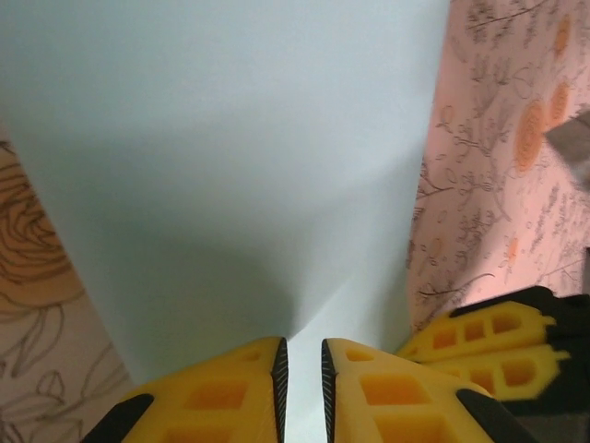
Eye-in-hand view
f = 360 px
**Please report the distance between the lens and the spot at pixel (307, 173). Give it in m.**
0.090 metres from the camera.

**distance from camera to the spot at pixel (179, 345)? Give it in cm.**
Somewhere near 8.0 centimetres.

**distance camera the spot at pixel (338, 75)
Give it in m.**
Close to 0.093 metres.

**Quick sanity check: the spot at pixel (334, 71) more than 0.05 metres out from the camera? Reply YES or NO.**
YES

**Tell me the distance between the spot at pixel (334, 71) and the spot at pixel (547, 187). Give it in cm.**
Around 20.8 centimetres, point to point.

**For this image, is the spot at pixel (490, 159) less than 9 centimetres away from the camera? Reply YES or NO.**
NO

